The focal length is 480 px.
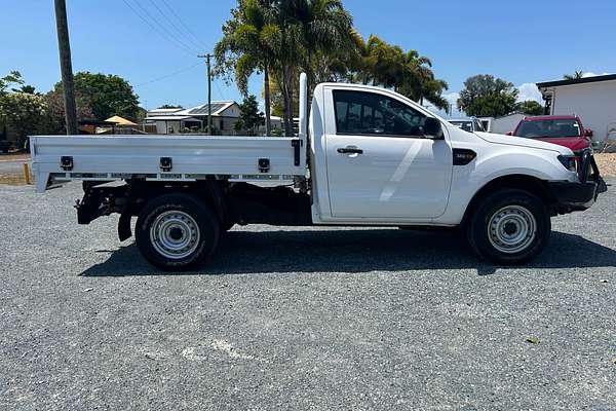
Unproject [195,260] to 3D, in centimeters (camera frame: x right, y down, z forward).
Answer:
(-128, 63, 544)

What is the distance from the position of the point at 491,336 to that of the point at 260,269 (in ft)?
8.84

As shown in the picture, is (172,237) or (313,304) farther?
(172,237)

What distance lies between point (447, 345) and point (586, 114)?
1131 inches

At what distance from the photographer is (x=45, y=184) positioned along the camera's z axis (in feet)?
17.3

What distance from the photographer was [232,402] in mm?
2955

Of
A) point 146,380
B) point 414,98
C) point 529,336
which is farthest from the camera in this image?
point 414,98

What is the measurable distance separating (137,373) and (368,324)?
1.85 m

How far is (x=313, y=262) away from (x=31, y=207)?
742cm

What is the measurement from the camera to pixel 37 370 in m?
3.34

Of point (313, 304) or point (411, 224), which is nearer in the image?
point (313, 304)

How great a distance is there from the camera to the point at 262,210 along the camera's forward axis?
19.1 ft

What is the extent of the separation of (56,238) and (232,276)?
345 centimetres

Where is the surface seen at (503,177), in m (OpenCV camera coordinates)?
(2.28, -0.33, 5.55)

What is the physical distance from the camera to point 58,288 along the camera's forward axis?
5004mm

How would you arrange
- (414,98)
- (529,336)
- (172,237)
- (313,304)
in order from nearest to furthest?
1. (529,336)
2. (313,304)
3. (172,237)
4. (414,98)

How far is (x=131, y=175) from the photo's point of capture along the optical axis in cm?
530

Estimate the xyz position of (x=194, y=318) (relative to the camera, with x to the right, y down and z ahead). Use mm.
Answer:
(-1001, 992, 4207)

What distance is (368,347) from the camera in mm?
3643

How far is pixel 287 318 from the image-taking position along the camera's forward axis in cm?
420

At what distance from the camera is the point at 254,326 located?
13.2 ft

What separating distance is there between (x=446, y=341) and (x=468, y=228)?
2.21 m

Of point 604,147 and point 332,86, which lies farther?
point 604,147
